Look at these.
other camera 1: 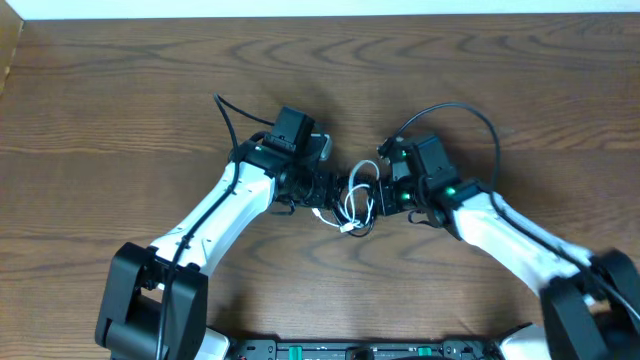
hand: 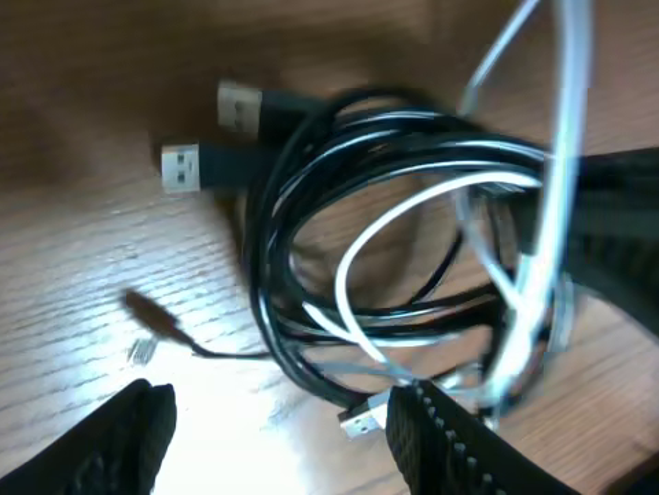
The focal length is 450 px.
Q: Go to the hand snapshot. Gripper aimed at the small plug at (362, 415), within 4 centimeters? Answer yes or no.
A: no
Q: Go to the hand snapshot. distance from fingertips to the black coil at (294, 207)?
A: 6.1 centimeters
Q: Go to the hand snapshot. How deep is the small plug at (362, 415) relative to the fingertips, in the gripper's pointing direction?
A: 4.7 centimeters
